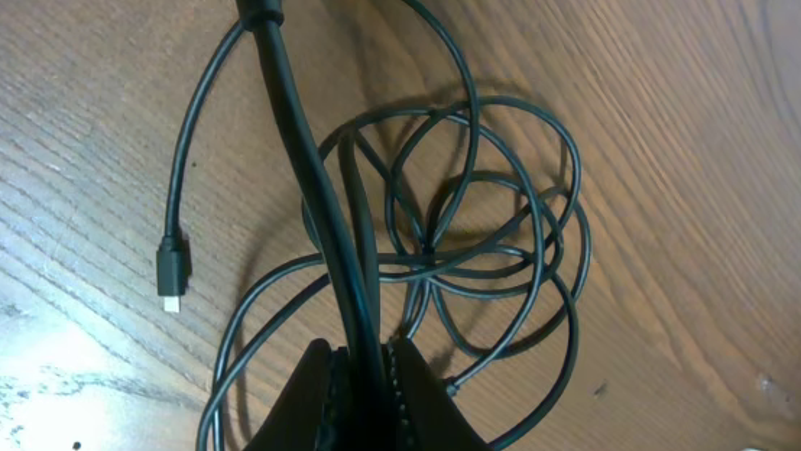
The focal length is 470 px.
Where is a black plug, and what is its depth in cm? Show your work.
Position in the image: (174, 259)
Edges: (173, 236), (173, 311)
Size in the image = 311 - 236 = 75 px
True size ~ 3.5 cm
Distance from the camera = focal length * true size / size in the image = 470 * 3.5 / 75 = 21.9 cm
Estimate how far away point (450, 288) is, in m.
0.257
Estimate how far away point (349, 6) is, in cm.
21.9
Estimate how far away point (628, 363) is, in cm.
33.4
